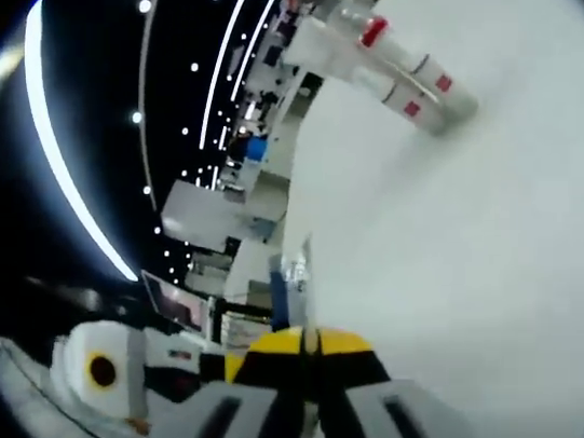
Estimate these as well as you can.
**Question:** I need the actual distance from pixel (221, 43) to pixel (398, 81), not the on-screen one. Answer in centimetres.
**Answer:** Roughly 539.1 centimetres

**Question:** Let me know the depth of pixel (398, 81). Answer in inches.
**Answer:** Roughly 6.7 inches

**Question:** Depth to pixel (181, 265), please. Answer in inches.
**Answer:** Roughly 213.0 inches

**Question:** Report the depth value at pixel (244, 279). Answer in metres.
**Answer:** Roughly 1.987 metres

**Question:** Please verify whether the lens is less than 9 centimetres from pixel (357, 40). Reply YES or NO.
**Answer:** NO

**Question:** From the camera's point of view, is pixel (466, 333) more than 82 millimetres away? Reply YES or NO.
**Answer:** YES

